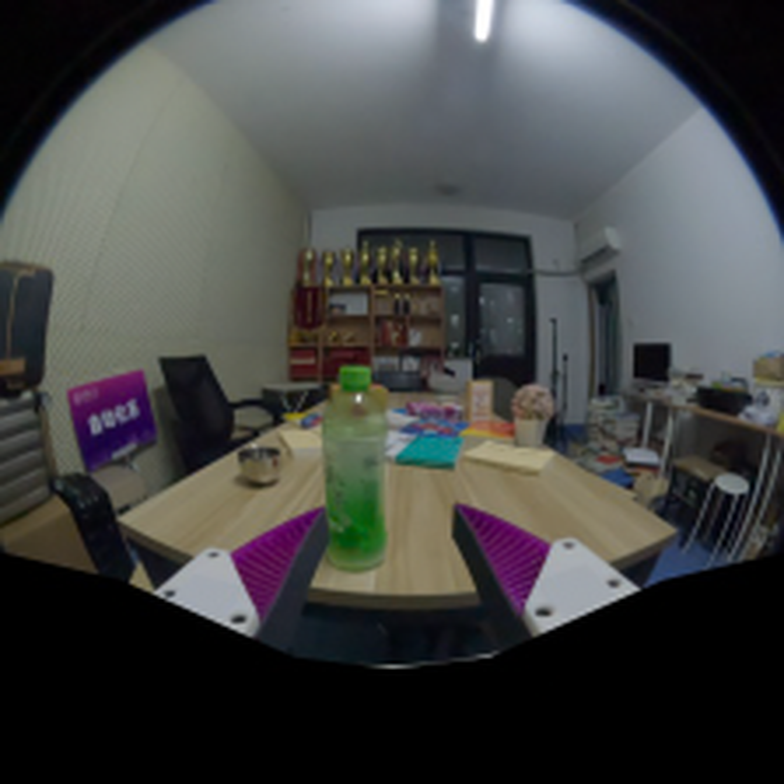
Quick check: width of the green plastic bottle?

2.1 inches

